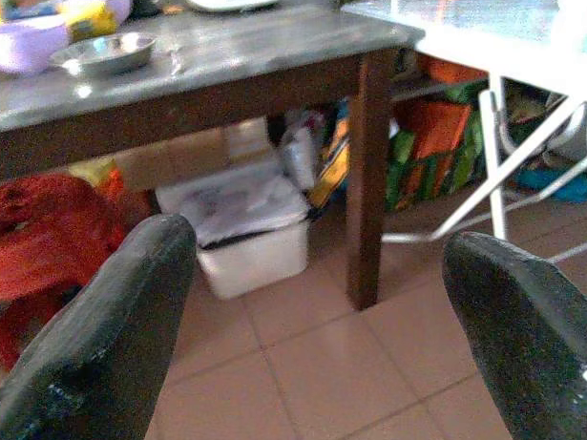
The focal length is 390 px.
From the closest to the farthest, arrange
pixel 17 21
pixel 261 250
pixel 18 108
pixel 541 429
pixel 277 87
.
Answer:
pixel 541 429 → pixel 18 108 → pixel 277 87 → pixel 17 21 → pixel 261 250

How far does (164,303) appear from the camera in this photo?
79 millimetres

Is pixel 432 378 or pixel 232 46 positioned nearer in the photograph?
pixel 232 46

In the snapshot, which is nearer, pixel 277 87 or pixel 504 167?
pixel 277 87

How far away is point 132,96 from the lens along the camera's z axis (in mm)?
502

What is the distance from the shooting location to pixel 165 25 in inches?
32.70

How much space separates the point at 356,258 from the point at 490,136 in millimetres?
411

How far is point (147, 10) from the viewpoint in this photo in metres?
0.934

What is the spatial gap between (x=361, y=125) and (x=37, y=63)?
20.92 inches

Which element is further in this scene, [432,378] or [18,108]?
[432,378]

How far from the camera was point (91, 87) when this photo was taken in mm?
521

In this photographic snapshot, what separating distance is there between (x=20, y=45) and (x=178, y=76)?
251 mm

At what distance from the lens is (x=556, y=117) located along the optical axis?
25.66 inches

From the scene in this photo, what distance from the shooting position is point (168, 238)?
3.36 inches

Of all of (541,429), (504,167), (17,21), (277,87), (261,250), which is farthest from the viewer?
(261,250)

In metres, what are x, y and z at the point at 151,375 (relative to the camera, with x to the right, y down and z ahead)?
(-0.027, 0.030, 0.074)

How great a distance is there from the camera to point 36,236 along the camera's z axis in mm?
718

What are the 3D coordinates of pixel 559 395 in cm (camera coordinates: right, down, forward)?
(4.3, 2.9, 6.3)

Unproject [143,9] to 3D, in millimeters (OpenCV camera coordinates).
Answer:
(-366, -515, 932)

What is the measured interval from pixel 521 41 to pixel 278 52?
32.1cm

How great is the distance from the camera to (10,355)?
835 mm

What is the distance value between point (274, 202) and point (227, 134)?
0.849ft

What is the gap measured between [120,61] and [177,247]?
0.539 metres
